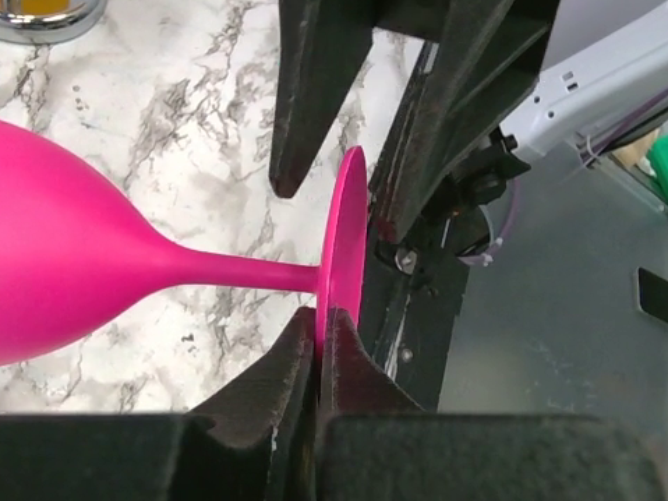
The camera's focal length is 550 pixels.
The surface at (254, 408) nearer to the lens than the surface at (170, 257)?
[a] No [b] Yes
b
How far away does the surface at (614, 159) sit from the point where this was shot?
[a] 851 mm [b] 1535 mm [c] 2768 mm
a
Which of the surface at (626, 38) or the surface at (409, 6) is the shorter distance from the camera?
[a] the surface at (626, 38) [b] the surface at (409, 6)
b
